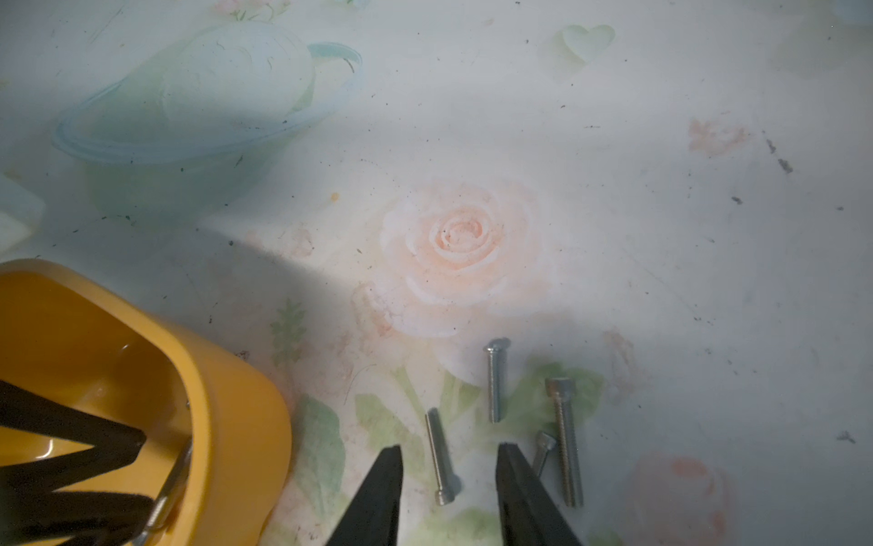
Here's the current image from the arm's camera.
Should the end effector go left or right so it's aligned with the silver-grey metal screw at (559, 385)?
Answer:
right
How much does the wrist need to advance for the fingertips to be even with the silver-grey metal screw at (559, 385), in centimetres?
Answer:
4.6
